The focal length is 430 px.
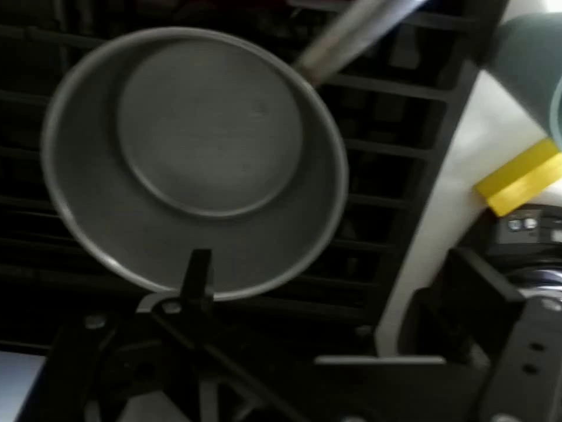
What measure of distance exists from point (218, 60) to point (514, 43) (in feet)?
0.70

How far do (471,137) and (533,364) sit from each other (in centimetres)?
35.8

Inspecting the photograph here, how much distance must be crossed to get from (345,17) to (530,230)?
29.5 cm

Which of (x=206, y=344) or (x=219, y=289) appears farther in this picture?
(x=219, y=289)

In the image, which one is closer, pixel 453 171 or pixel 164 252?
pixel 164 252

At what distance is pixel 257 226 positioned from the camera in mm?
379

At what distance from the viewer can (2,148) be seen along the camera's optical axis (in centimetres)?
36.7

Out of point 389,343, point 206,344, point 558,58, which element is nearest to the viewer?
point 206,344

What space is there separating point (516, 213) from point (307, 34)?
0.26 meters

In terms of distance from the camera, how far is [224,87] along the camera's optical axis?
0.34m

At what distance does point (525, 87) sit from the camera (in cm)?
30.1

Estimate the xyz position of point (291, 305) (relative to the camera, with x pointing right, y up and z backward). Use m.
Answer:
(0.011, -0.104, -0.473)

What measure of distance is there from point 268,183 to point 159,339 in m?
0.28

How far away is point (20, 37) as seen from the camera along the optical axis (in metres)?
0.32

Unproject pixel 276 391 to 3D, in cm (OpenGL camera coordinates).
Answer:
(-0.1, -3.3, -7.8)

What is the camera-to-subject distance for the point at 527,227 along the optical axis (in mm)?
419

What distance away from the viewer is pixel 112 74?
0.29 meters

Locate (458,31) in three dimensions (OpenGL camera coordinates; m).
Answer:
(0.130, 0.133, -0.331)

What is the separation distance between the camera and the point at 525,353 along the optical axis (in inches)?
3.66

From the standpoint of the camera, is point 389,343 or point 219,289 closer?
point 219,289

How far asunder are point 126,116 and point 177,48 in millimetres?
71

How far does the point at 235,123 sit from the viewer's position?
35.3 cm

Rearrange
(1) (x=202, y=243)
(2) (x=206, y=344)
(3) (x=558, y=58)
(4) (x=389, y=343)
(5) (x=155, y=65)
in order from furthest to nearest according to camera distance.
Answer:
(4) (x=389, y=343)
(1) (x=202, y=243)
(5) (x=155, y=65)
(3) (x=558, y=58)
(2) (x=206, y=344)
